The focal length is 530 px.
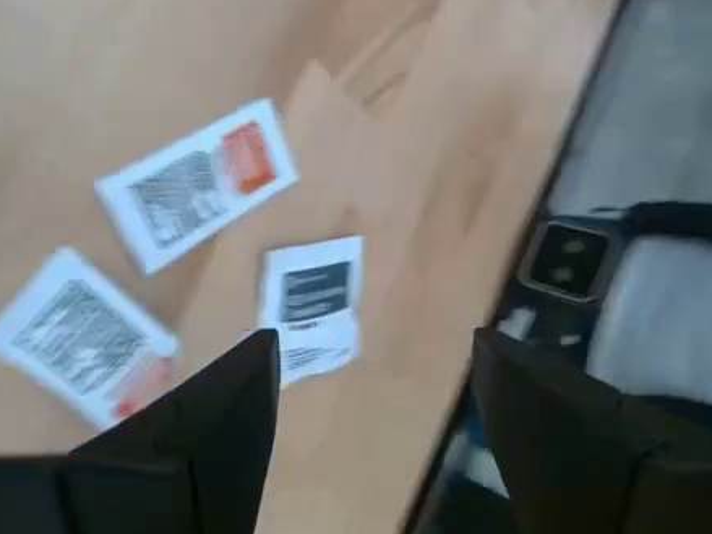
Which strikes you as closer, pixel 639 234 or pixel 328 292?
pixel 328 292

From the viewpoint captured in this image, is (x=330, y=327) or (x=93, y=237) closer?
(x=93, y=237)

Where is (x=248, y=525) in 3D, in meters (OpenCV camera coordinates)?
(-0.017, 0.041, 0.083)

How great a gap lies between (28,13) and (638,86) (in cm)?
40.4

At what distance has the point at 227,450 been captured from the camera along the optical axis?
6.9cm

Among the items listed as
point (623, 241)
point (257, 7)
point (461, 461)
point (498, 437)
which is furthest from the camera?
point (461, 461)

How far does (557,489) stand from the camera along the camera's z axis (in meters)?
0.07

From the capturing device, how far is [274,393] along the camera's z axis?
0.10m

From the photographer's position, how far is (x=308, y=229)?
0.20 m

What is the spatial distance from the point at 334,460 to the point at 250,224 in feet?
0.41

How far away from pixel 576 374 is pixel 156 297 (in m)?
0.12

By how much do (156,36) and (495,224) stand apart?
213 mm

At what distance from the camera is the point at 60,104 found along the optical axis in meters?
0.13

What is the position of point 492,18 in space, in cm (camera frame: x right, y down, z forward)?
(6.6, -12.0, 25.6)

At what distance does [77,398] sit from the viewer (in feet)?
0.49

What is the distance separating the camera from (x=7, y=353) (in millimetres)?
132

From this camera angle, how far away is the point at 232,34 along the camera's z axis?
6.27 inches

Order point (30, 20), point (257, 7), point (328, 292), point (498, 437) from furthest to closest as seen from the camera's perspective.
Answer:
point (328, 292), point (257, 7), point (30, 20), point (498, 437)

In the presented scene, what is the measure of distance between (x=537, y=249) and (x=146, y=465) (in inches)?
11.62

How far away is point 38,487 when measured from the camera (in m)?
0.03

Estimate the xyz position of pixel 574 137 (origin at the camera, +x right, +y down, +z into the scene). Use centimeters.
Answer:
(14.5, -8.6, 35.4)

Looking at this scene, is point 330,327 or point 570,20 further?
point 570,20

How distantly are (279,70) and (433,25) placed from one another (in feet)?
0.29
